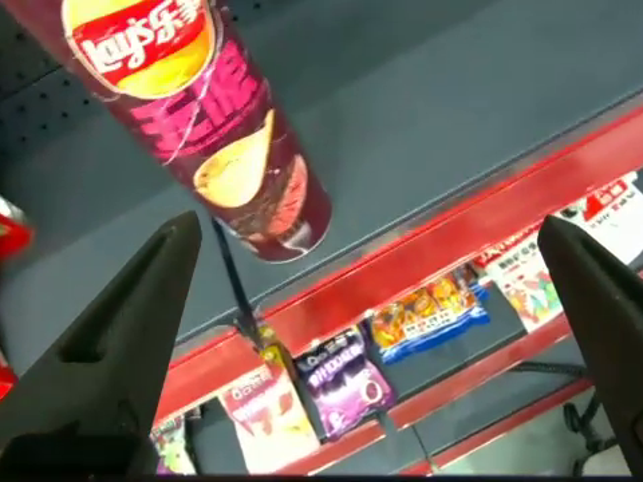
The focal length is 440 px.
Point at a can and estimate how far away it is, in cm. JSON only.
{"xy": [154, 52], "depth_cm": 15.9}
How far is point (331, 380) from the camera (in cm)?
64.6
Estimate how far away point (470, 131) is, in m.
0.294
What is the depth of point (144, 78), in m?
0.164
